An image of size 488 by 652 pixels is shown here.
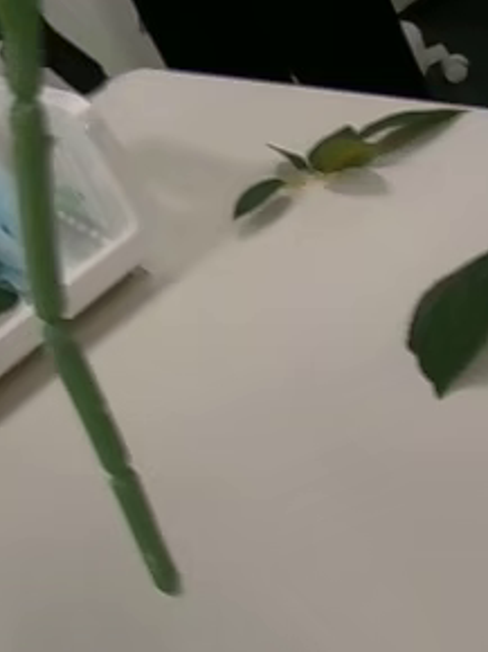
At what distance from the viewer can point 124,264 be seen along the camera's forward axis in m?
0.600

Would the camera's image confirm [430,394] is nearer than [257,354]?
Yes

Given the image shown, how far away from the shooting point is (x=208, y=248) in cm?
61.7

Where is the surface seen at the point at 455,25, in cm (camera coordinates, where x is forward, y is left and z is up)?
(257.2, -58.5, 82.5)

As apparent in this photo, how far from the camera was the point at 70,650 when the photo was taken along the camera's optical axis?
0.385m

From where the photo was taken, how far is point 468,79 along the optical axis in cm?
229.5

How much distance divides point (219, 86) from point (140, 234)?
1.006 feet

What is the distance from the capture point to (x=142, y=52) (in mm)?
2472

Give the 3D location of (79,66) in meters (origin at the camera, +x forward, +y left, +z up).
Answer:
(1.034, 0.186, 0.291)

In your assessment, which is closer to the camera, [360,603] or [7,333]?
[360,603]

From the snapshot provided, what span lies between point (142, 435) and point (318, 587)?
169 mm

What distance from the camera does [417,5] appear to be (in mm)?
2761

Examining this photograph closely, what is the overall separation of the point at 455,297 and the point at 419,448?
0.085 meters

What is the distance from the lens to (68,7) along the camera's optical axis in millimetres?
2350

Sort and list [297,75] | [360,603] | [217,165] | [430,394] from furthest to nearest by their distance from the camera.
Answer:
[297,75] → [217,165] → [430,394] → [360,603]

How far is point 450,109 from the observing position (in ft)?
1.957

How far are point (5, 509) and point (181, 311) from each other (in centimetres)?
16.6

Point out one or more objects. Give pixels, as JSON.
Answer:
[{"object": "stem", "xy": [68, 340]}]
